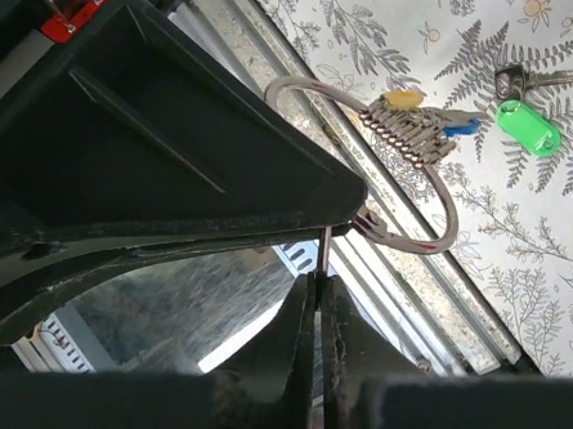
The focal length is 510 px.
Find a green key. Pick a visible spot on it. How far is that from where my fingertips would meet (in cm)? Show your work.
Where the fingertips would meet: pixel (320, 276), depth: about 14.9 cm
Green key: pixel (516, 117), depth: about 35.0 cm
Forward = object depth - fingertip depth = 35.0 - 14.9 = 20.1 cm
Right of the fingertips: about 13.6 cm
Down from the fingertips: about -8.5 cm
Total distance = sqrt(forward^2 + right^2 + down^2) = sqrt(20.1^2 + 13.6^2 + (-8.5)^2) = 25.7 cm
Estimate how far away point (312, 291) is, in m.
0.12
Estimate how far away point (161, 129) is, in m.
0.13
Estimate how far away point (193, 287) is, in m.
0.52
